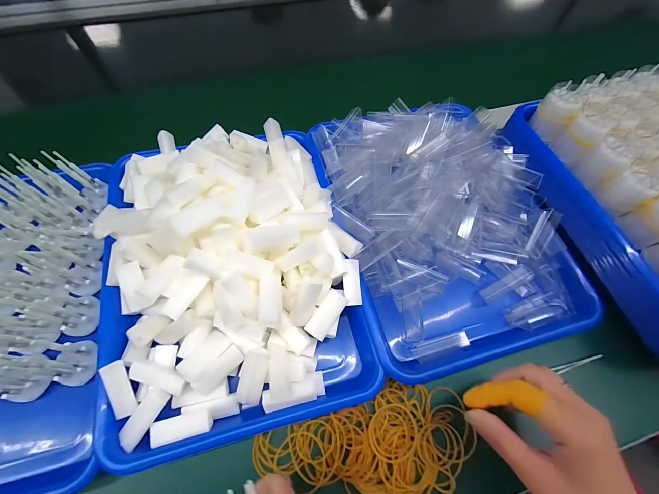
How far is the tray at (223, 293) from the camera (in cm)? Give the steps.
Edges: (213, 127), (213, 448)
Actual size: about 31.6 cm
Size in pixels = 448 - 127 = 321 px
Focal length: about 300 px
Depth = focal length * actual size / size in pixels = 300 * 31.6 / 321 = 29.5 cm
